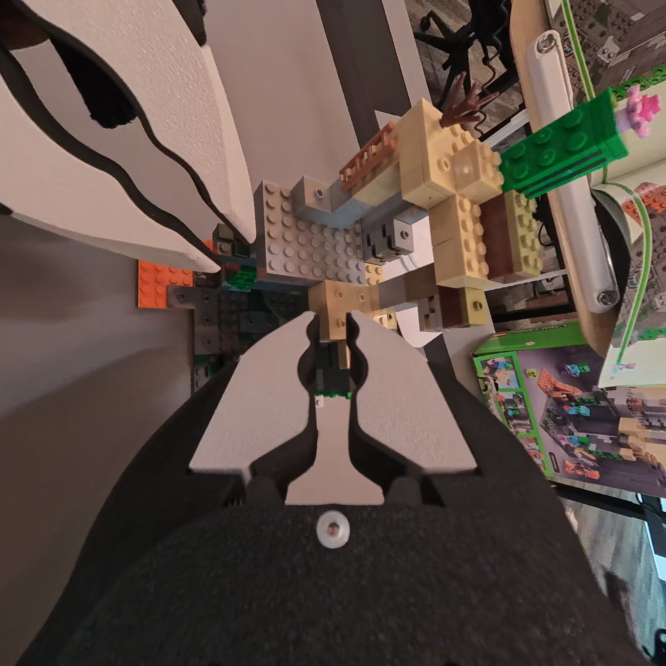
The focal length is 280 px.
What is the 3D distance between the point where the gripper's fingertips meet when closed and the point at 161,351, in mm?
124

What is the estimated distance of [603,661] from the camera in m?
0.037

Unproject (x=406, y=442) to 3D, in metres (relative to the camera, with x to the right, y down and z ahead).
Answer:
(0.018, 0.027, 0.068)

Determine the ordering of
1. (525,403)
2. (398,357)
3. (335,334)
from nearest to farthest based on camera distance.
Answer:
(398,357) < (335,334) < (525,403)

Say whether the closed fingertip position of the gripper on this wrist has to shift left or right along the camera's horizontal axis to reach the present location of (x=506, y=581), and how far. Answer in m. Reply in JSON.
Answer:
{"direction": "right", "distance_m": 0.027}

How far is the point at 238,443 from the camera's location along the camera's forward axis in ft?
0.224

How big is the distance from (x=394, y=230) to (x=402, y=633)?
5.99 inches

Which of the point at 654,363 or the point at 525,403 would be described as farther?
the point at 525,403

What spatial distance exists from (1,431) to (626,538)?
16.560ft

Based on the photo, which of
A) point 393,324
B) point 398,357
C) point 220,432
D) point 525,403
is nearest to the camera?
point 220,432

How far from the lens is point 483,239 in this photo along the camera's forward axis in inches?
4.41

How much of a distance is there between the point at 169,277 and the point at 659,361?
36.2 cm

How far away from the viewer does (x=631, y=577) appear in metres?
3.024

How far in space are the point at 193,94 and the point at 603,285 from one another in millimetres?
282

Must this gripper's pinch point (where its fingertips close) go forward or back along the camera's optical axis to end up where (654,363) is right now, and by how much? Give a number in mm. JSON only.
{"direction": "forward", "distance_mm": 66}

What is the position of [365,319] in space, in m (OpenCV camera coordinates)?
(0.014, -0.005, 0.117)

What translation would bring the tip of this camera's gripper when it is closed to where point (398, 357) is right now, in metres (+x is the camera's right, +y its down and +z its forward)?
(0.023, 0.017, -0.047)

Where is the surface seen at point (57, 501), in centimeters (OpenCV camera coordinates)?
(-14.8, 9.1, 15.0)

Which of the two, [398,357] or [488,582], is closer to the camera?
[488,582]

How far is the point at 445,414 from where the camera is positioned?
0.249 feet

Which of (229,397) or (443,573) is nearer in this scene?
(443,573)

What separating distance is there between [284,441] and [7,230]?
20.3cm

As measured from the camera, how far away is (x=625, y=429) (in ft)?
1.029

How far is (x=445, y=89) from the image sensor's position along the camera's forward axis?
176.0 centimetres

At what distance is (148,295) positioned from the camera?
0.602ft

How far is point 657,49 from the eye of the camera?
179 millimetres

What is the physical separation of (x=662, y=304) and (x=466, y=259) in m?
0.189
